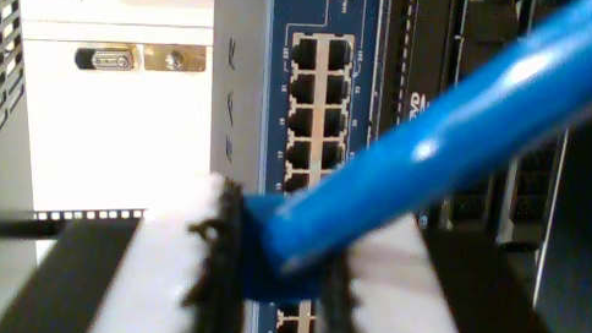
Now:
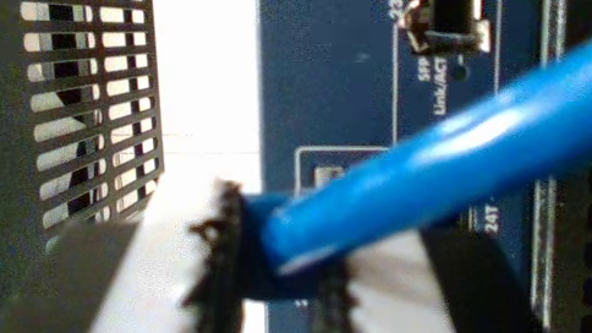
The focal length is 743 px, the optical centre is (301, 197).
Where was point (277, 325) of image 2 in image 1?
[272, 100]
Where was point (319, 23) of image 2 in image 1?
out of view
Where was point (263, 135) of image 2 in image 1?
[273, 17]
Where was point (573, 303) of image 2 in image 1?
[389, 86]
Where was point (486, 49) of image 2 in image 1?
out of view
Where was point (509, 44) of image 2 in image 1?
out of view
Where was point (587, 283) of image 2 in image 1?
[394, 79]
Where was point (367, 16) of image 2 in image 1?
out of view
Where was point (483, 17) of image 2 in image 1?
out of view
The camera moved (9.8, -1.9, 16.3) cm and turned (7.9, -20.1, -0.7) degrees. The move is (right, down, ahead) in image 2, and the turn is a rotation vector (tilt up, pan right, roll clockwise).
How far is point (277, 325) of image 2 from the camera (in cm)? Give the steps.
Same point in image 1: (272, 100)
Lens distortion: small
Corrected for the turn = (272, 100) rotated by (-7.9, 20.1, 0.7) degrees = (541, 203)
Parallax in x = 541 - 277 = 264 px
Pixels from centre = 541 - 301 = 240 px
Depth = (focal length * move right - pixels from centre * move ahead) / parallax = (743 * 9.8 - 240 * 16.3) / 264 = (7281.4 - 3912) / 264 = 3369.4 / 264 = 12.8 cm
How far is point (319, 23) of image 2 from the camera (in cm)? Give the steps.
Same point in image 1: out of view, so can't triangulate
Depth by eye ≈ 11.5 cm
